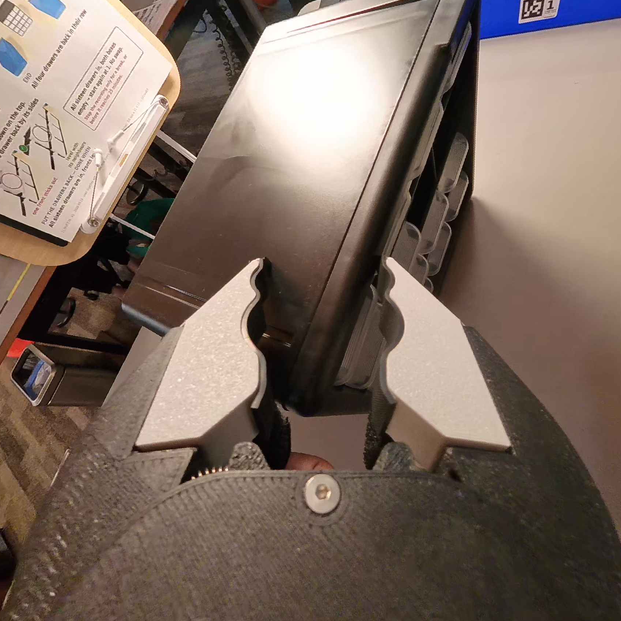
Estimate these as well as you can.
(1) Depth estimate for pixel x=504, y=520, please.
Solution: 4.8 centimetres.
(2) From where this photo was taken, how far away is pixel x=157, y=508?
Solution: 5.2 centimetres.
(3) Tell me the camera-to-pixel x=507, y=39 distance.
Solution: 36.7 centimetres.
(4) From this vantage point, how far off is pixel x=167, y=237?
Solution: 19.9 centimetres.
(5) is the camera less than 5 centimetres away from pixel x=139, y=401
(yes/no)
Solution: No.
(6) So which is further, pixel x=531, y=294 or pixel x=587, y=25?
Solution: Pixel x=587, y=25.
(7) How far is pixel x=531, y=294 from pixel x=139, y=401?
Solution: 33.0 centimetres.
